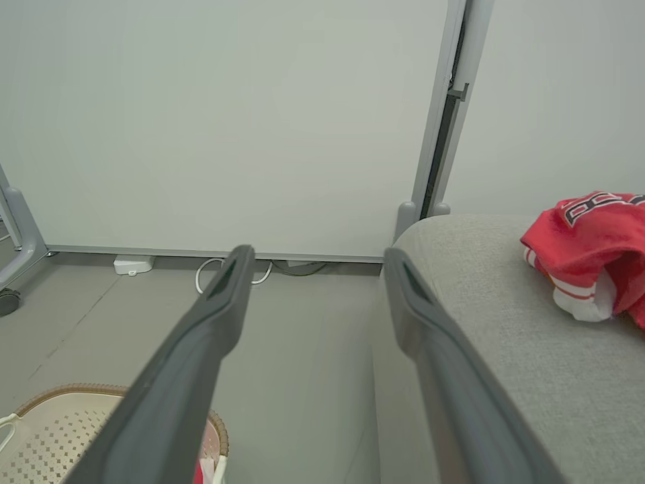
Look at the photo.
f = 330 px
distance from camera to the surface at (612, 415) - 21.2 cm
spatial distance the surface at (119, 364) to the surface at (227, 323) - 71.4 cm
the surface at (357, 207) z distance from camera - 77.1 cm
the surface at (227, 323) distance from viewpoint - 8.1 cm
